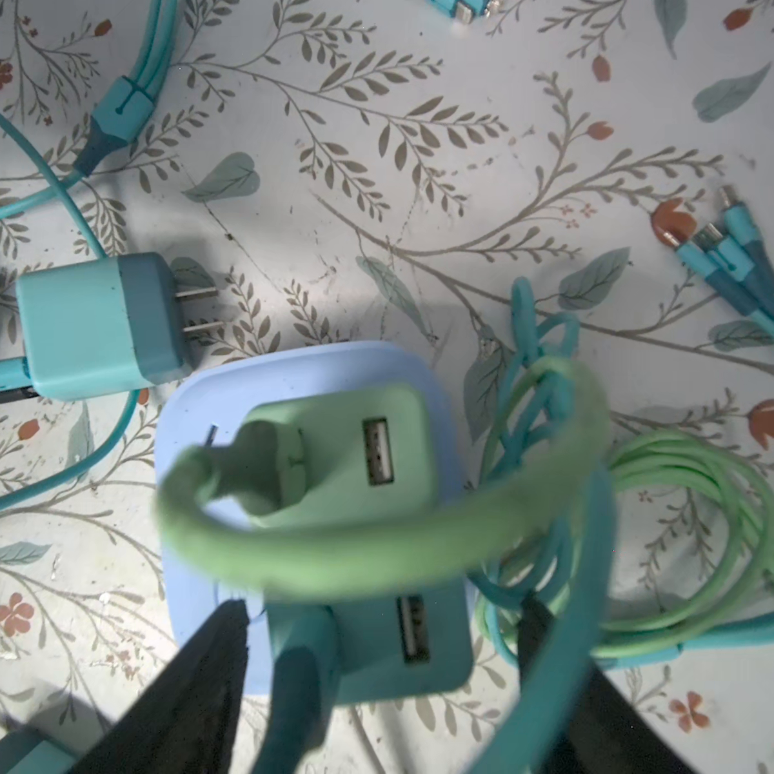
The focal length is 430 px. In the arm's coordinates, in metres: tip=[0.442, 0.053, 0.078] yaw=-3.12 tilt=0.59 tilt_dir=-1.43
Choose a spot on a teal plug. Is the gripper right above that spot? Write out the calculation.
Teal plug: pixel (389, 647)
Spot straight below the gripper: (378, 625)
Error right in the picture ≈ 0.003 m
Error up in the picture ≈ 0.001 m
Picture right, in the arm's axes = (cos(yaw), sin(yaw)) = (cos(-3.12), sin(-3.12)) = (-1.000, -0.022)
Picture up, in the arm's axes = (-sin(yaw), cos(yaw)) = (0.022, -1.000)
Move = error right × picture right + error up × picture up = 0.003 × (-1.000, -0.022) + 0.001 × (0.022, -1.000) = (-0.003, -0.001) m
Target = tip + move = (0.442, 0.053) + (-0.003, -0.001) = (0.439, 0.052) m
Length of the move = √((-0.003)² + (-0.001)²) = 0.003 m
Lined up (within 0.02 m)? 0.003 < 0.02, so yes
